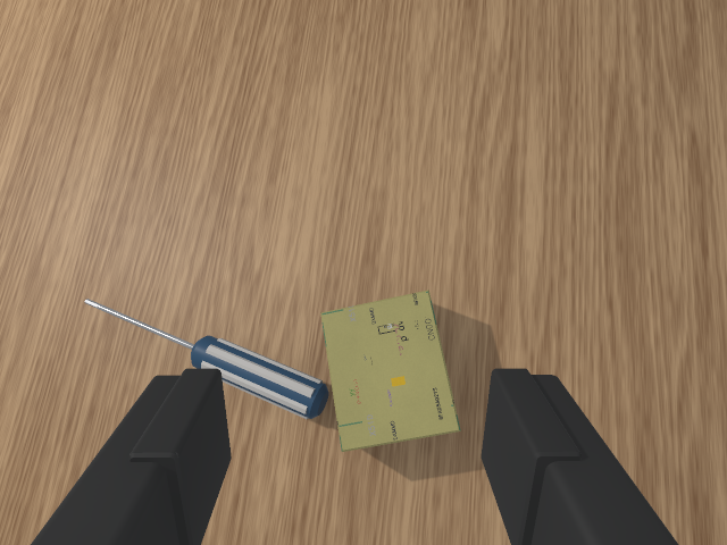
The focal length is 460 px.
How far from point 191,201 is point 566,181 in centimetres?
22.8

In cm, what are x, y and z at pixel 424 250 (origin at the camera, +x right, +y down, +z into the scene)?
(3.5, -1.3, 25.9)

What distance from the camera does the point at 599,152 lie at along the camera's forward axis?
0.26m

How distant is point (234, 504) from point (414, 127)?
23.7 centimetres

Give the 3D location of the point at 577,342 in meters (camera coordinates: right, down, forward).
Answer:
(0.109, 0.036, 0.233)

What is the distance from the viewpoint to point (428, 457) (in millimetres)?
231

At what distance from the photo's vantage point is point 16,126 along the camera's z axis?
33.5 centimetres

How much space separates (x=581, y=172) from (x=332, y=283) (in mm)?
154

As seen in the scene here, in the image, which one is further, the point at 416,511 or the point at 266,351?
the point at 266,351

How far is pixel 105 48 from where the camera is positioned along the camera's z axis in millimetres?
341

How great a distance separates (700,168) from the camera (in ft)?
0.81

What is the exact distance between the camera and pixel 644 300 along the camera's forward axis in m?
0.23

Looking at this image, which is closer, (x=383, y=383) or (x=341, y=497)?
(x=383, y=383)

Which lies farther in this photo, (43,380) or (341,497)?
(43,380)

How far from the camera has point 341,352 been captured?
0.720ft

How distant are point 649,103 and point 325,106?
191 millimetres

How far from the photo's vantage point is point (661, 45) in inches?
10.54
